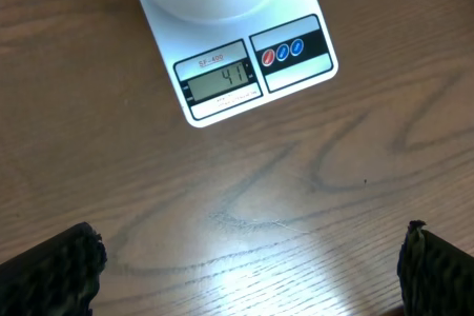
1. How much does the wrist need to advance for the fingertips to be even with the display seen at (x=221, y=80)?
The gripper's remaining advance to be level with the display seen at (x=221, y=80) is 227 millimetres.
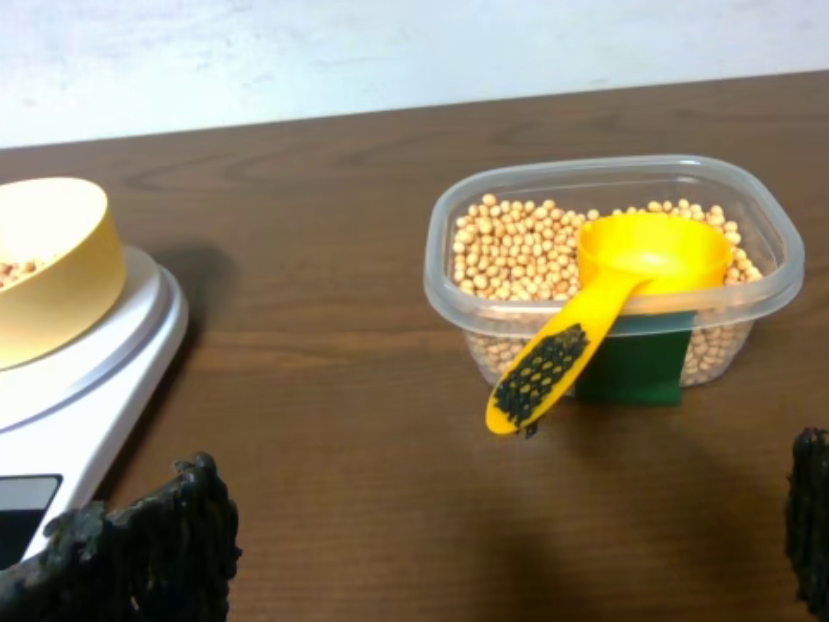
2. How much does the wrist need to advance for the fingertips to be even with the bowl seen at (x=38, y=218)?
The gripper's remaining advance to be level with the bowl seen at (x=38, y=218) is 229 millimetres.
